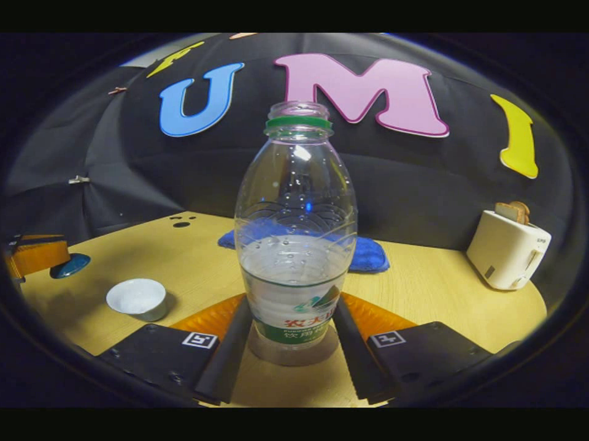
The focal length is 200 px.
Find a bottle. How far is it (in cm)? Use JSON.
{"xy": [294, 231], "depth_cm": 8.8}
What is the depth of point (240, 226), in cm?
9.9
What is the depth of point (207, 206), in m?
0.653
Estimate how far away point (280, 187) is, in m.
0.085
